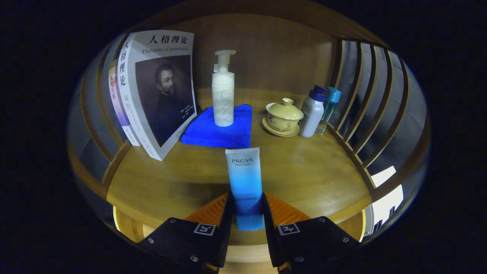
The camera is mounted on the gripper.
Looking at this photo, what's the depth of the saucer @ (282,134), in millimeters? 256 millimeters
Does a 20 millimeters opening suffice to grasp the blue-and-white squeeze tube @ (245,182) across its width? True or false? false
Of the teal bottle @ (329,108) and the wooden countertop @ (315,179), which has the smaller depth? the wooden countertop
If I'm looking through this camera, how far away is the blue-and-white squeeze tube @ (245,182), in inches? 4.7 inches
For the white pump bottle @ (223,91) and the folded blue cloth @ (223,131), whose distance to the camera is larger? the folded blue cloth
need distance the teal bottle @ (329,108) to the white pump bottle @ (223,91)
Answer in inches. 9.7 inches
